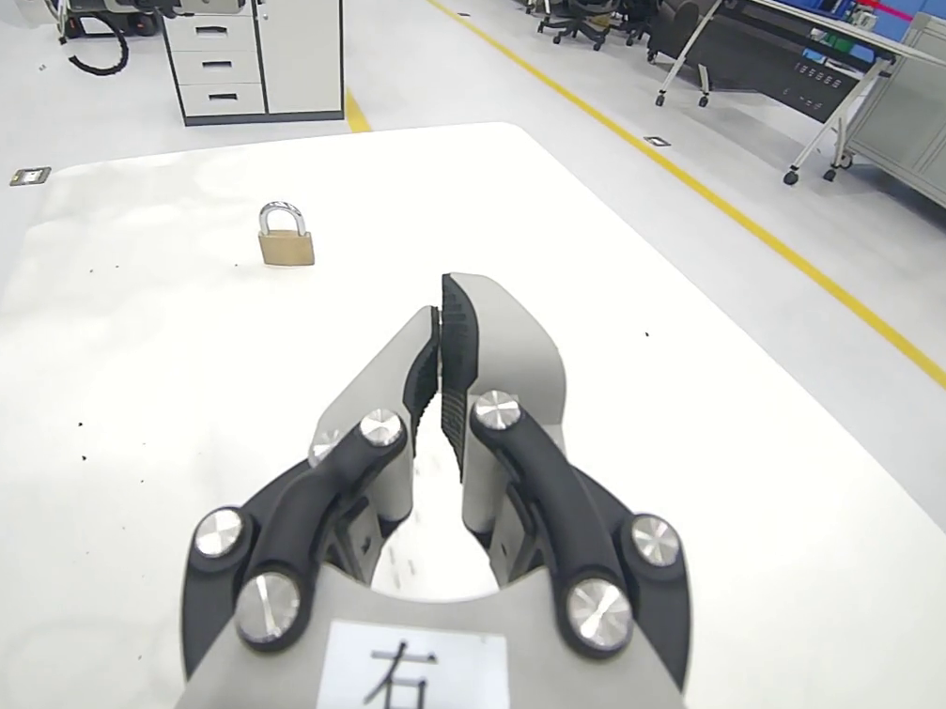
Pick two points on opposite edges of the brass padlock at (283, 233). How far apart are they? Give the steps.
Physical span ≈ 4.4 cm
Edge pixels: (258, 235), (307, 232)
Apparent span = √((307 − 258)² + (235 − 232)²) = 49 px
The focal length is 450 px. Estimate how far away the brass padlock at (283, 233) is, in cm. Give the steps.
Depth = focal length × physical span / apparent span = 450 × 4.4 / 49 = 40.4 cm
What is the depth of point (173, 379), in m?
0.314
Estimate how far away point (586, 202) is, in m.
0.506
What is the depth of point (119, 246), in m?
0.420
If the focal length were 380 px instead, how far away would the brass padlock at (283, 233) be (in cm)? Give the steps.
Depth = focal length × physical span / apparent span = 380 × 4.4 / 49 = 34.1 cm
